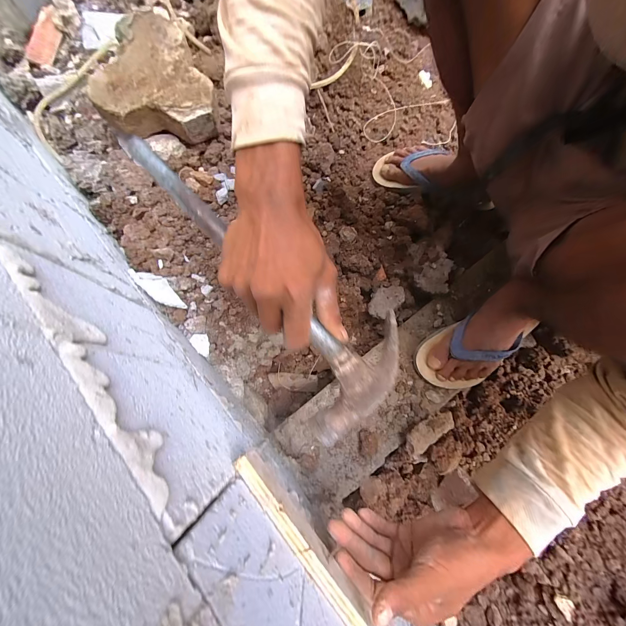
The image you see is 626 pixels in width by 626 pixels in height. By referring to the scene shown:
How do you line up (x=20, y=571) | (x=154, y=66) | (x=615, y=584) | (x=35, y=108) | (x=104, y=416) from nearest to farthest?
(x=20, y=571)
(x=104, y=416)
(x=615, y=584)
(x=154, y=66)
(x=35, y=108)

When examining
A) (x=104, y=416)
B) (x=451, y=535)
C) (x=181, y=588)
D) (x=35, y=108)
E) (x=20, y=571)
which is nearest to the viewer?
(x=20, y=571)

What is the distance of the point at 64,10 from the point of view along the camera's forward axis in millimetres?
596

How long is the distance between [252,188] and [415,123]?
0.634 metres

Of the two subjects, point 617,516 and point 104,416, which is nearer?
point 104,416

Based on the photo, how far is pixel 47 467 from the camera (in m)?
0.104

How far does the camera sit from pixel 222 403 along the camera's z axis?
0.340 meters

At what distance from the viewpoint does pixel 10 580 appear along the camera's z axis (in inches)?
2.92

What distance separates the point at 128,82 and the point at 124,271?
327 millimetres

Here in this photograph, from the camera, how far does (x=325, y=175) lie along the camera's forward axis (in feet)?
1.858

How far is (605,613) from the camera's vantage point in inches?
12.87

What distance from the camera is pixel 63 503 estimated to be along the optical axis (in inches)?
3.93

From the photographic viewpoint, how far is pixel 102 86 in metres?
0.441

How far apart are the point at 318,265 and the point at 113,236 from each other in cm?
44.1

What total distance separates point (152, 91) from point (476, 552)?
0.744 meters

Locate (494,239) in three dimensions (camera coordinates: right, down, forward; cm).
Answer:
(40.6, -16.4, 60.7)

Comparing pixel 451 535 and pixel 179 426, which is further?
pixel 451 535

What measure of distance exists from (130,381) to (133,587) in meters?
0.130

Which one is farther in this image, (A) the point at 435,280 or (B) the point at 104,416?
(A) the point at 435,280

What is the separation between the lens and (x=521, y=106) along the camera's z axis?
0.322 meters

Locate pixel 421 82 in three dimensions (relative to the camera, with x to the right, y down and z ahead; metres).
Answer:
(0.278, -0.590, 0.694)

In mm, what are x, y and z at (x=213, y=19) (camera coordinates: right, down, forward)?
(-198, -582, 539)

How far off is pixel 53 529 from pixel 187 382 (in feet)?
0.675
